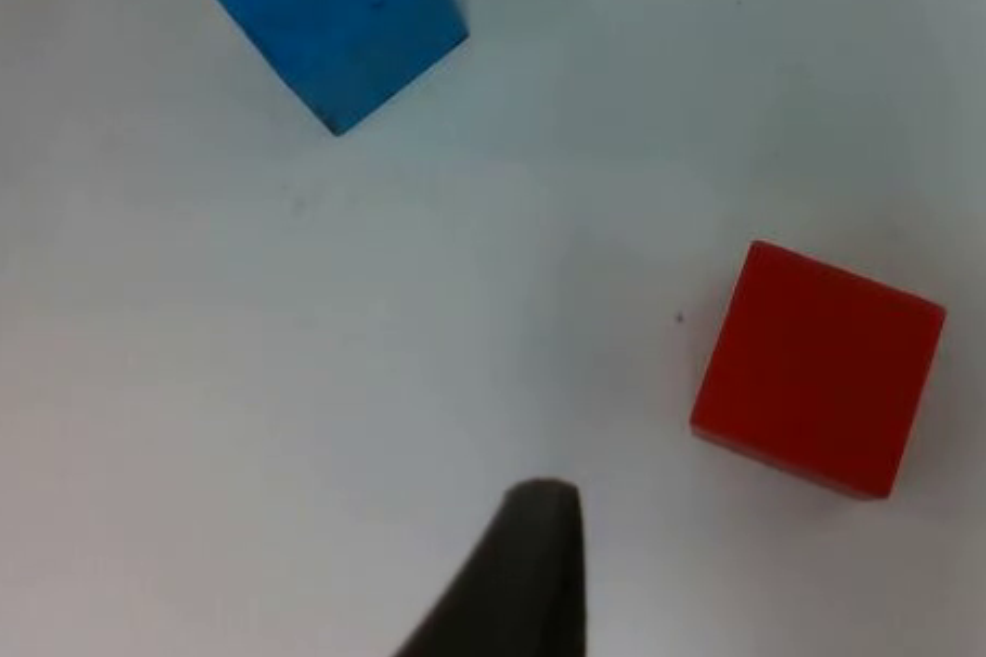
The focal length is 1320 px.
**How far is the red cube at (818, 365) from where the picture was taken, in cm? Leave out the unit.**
30.9

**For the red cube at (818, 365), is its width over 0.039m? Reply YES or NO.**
YES

